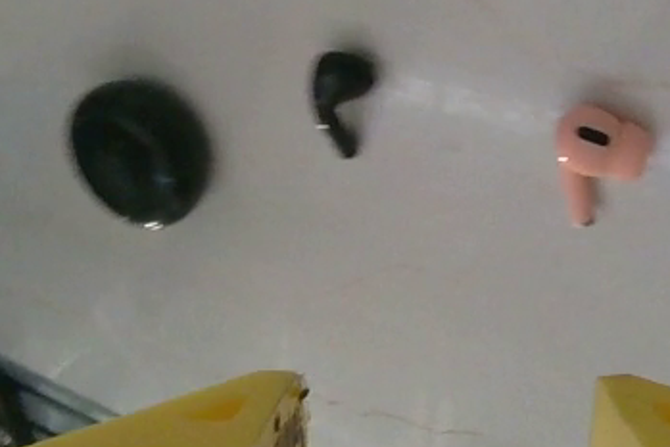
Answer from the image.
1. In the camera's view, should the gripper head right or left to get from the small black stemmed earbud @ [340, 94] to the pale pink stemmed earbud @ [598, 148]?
right
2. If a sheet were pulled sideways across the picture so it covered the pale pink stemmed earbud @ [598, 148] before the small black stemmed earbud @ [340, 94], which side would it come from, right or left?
right
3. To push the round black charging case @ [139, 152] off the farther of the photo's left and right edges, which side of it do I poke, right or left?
left
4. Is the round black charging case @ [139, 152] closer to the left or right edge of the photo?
left
